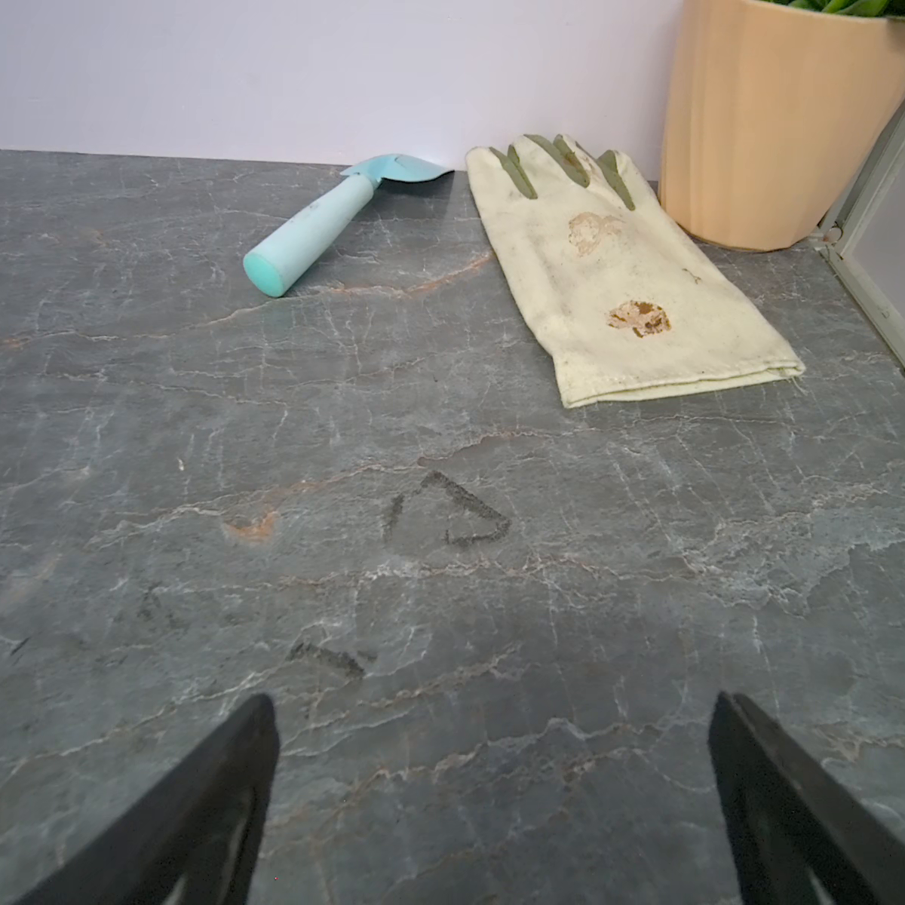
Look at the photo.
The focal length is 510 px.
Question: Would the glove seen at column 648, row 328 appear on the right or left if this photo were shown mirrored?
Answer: left

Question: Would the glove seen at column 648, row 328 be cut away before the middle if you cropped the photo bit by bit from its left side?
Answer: no

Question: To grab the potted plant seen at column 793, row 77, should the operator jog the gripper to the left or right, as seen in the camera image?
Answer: right

